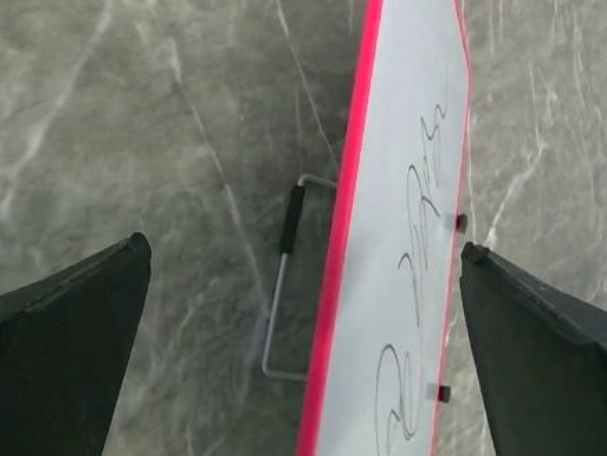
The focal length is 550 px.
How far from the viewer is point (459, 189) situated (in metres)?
0.489

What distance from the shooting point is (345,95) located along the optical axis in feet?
1.489

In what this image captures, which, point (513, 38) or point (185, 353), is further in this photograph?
point (513, 38)

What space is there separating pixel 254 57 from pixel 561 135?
1.323 ft

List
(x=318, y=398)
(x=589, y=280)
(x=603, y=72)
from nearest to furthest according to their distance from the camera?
(x=318, y=398) → (x=589, y=280) → (x=603, y=72)

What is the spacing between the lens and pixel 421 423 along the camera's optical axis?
0.392m

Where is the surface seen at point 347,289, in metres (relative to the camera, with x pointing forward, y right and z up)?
(0.206, 0.017, -0.023)

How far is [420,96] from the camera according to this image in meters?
0.299

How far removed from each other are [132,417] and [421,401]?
0.192 meters

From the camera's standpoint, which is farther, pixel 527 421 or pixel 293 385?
pixel 293 385

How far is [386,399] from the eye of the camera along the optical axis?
0.927 feet

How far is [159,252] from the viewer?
366 mm

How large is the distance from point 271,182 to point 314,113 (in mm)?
71

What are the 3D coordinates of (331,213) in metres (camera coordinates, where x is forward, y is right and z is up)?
(0.441, 0.023, 0.012)

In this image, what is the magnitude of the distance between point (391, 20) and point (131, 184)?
0.207 meters

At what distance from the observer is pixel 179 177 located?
1.232 ft

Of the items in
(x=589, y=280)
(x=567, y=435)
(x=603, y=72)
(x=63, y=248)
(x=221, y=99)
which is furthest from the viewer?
(x=603, y=72)

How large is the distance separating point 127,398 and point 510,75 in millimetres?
489

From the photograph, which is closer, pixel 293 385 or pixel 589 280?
pixel 293 385

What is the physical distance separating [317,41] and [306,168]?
109mm

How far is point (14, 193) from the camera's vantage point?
32.2 cm

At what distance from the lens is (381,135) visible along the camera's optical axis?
0.761 ft

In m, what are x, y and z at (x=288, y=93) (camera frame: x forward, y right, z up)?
(0.424, -0.012, 0.106)
